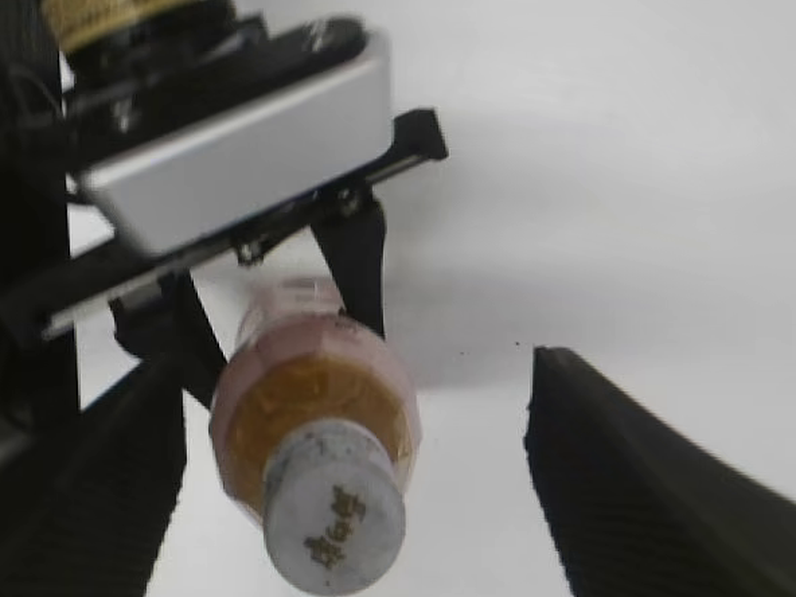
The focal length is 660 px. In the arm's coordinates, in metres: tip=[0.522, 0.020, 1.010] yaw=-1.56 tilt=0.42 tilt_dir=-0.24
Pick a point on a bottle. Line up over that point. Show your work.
Bottle: at (312, 394)
Spot straight below the gripper: (336, 352)
Gap right in the image: about -0.007 m
Gap up in the image: about -0.010 m
Image right, in the arm's axes = (cos(yaw), sin(yaw)) = (cos(-1.56), sin(-1.56)) = (0.011, -1.000)
Image up, in the arm's axes = (-sin(yaw), cos(yaw)) = (1.000, 0.011)
Move = gap right * image right + gap up * image up = -0.007 * (0.011, -1.000) + (-0.010) * (1.000, 0.011) = (-0.010, 0.007) m
New position = tip + move = (0.522, 0.020) + (-0.010, 0.007) = (0.512, 0.027) m
Distance to move = sqrt((-0.010)^2 + 0.007^2) = 0.012 m
Lined up already (within 0.02 m)? 0.012 < 0.02, so yes
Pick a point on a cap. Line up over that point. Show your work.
Cap: at (334, 525)
Spot straight below the gripper: (336, 352)
Gap right in the image: about -0.005 m
Gap up in the image: about -0.028 m
Image right, in the arm's axes = (cos(yaw), sin(yaw)) = (cos(-1.56), sin(-1.56)) = (0.011, -1.000)
Image up, in the arm's axes = (-sin(yaw), cos(yaw)) = (1.000, 0.011)
Move = gap right * image right + gap up * image up = -0.005 * (0.011, -1.000) + (-0.028) * (1.000, 0.011) = (-0.028, 0.005) m
New position = tip + move = (0.522, 0.020) + (-0.028, 0.005) = (0.494, 0.025) m
Distance to move = sqrt((-0.028)^2 + 0.005^2) = 0.028 m
Lined up already (within 0.02 m)? 0.028 >= 0.02, so no
